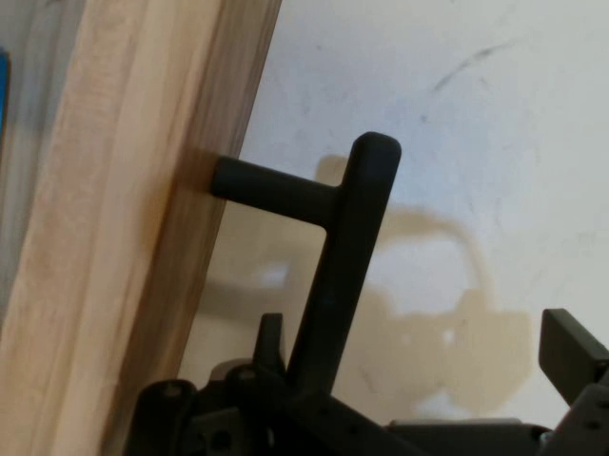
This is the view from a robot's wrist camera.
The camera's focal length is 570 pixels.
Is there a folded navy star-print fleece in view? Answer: No.
Quick one: depth of the handle @ (347,256), in mm? If it isn't there, say None. Answer: Depth: 167 mm.
